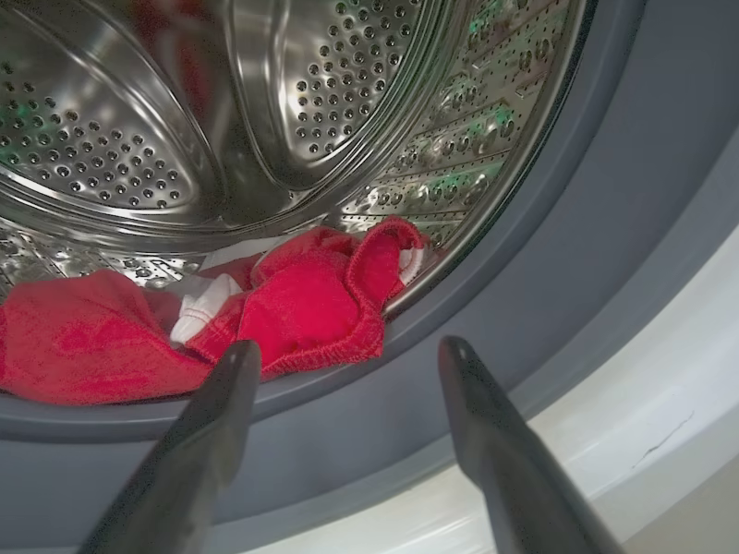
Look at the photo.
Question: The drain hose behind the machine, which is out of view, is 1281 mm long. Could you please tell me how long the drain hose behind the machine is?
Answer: The drain hose is 1281 mm long.

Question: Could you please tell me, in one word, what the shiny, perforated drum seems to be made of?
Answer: Metal

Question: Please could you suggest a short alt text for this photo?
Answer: Red laundry inside a washing machine

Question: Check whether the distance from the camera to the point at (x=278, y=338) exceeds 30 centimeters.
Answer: No

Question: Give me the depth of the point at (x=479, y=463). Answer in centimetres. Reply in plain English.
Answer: From the viewpoint of this photo, the point at (x=479, y=463) is 7.8 centimeters away.

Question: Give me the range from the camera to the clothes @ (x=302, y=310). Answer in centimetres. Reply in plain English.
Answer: From where the picture was taken, the clothes @ (x=302, y=310) is about 20.8 centimeters away.

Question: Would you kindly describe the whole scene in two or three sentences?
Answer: The view looks into the shiny, perforated drum of a front-loading machine, with red and white fabric lying at the bottom of the opening. A grey seal and a white outer rim surround the drum. Two dark gripper fingers reach in from the lower edge of the photo.

